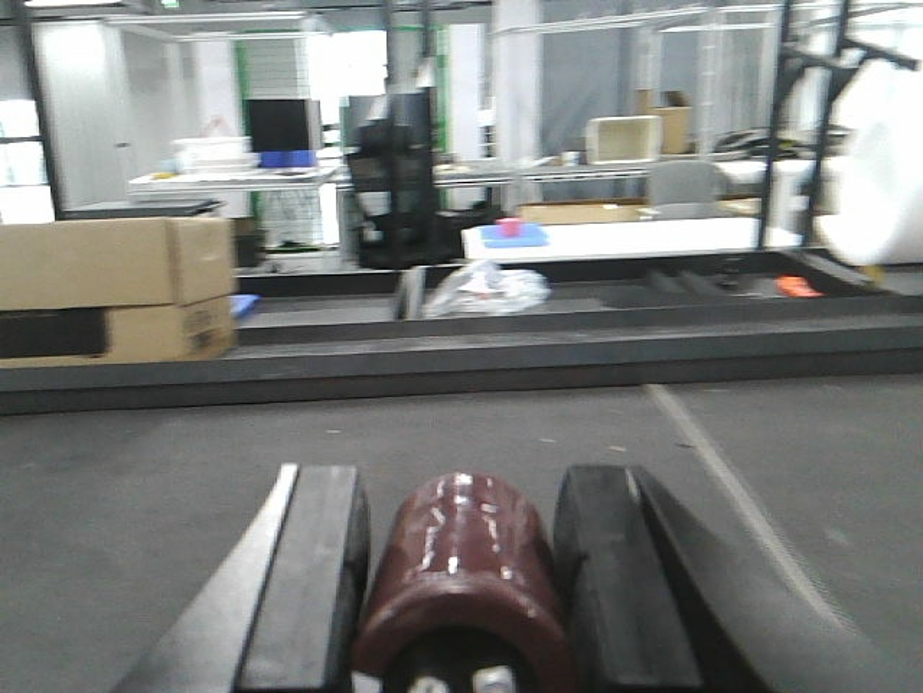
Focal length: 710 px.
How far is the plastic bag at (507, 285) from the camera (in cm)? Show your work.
Actual size ~ 26.8 cm
Edge pixels: (438, 289), (547, 284)
Size in the image = sqrt((547 - 438)**2 + (289 - 284)**2) = 109 px
Distance from the camera = focal length * actual size / size in the image = 710 * 26.8 / 109 = 174.6 cm
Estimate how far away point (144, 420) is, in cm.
104.4
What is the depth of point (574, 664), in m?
0.08
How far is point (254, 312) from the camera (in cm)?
178.9
